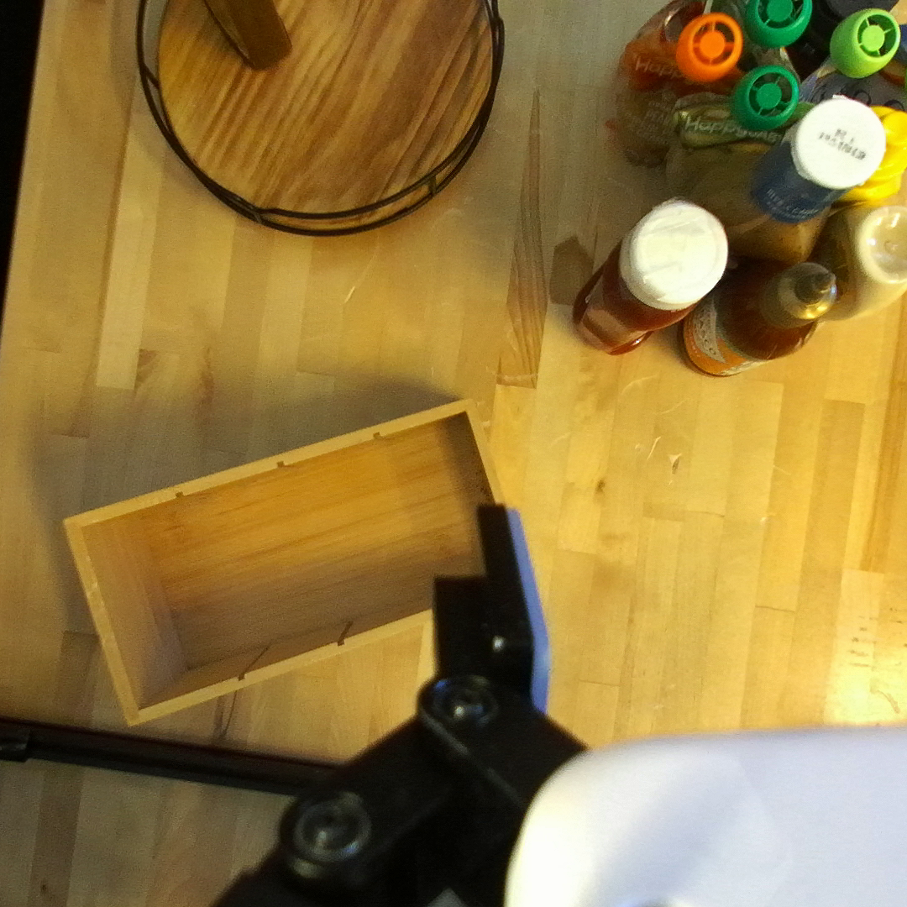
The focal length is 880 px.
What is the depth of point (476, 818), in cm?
10.1
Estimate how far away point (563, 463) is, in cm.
61.5
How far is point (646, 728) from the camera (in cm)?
61.2
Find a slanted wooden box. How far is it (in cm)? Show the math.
Pixel: (254, 568)
Edges: (95, 623), (497, 497)
Size in pixels = √((497 - 95)² + (623 - 497)²) = 421 px
True size ≈ 26.7 cm
Depth = focal length × true size / size in pixels = 880 × 26.7 / 421 = 55.8 cm
